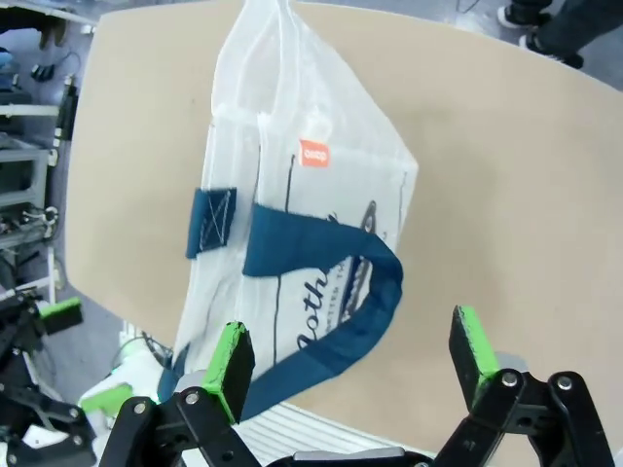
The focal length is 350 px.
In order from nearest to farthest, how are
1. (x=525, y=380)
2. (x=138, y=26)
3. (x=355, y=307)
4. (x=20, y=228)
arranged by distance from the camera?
(x=525, y=380) < (x=355, y=307) < (x=138, y=26) < (x=20, y=228)

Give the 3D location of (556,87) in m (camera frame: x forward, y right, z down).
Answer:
(0.351, 0.308, -0.197)

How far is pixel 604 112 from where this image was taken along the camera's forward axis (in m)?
0.33

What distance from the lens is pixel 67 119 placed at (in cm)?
172.7

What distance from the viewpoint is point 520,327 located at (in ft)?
1.32

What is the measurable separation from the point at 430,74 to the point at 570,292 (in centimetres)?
33.7

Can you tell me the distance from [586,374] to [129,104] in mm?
872

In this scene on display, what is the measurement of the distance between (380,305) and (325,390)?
22.0cm

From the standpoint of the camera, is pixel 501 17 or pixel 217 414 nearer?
pixel 217 414

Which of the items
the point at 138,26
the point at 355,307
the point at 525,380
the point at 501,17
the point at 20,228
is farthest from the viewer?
the point at 20,228

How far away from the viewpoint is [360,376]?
47.1 centimetres

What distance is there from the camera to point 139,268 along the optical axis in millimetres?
581

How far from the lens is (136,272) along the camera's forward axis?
1.916 ft

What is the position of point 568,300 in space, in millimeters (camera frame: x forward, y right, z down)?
(378, 331, 79)

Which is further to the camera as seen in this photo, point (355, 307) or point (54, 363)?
point (54, 363)

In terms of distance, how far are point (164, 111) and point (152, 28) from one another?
0.575ft

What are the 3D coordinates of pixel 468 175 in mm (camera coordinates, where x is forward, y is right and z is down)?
(401, 186, -79)

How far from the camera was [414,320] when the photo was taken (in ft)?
1.45

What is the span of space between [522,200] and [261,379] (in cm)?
36.0

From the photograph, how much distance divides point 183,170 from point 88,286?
0.35 metres

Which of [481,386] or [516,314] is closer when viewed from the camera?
[481,386]

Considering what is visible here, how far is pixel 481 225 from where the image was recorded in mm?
404

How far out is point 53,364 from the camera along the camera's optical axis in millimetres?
2143
